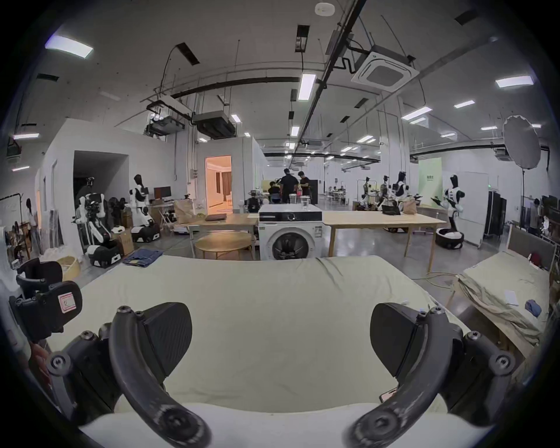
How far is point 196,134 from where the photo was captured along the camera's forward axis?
18.093 ft

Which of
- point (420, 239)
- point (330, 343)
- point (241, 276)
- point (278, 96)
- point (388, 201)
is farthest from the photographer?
point (278, 96)

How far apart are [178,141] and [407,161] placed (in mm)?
8779

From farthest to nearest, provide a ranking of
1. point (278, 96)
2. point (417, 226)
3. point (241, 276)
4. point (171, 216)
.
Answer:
point (278, 96) > point (171, 216) > point (417, 226) > point (241, 276)

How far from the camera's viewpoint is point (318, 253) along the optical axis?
1.55 metres

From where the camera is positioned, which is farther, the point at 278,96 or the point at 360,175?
the point at 360,175

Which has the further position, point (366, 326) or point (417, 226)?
point (417, 226)

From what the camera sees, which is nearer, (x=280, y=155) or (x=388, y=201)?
(x=388, y=201)

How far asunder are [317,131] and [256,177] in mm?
4070

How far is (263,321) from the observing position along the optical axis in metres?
0.56

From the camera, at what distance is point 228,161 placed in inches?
249.46

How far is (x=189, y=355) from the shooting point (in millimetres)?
362

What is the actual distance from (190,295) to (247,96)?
763.1 centimetres

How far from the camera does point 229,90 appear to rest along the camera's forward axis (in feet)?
16.34

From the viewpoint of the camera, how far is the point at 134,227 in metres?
2.85

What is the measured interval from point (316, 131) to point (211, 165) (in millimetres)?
5379

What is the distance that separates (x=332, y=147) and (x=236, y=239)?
296.04 inches

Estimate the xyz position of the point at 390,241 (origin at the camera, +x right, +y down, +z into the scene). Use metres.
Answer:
(2.359, 0.378, 3.010)

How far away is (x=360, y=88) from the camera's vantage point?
447.3 cm

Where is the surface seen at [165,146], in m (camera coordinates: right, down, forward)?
(-4.218, -2.871, 4.731)

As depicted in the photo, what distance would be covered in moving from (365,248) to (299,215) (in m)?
2.05

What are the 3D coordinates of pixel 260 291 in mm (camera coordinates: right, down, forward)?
(-93, 325, 755)

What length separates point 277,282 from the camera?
0.84 meters
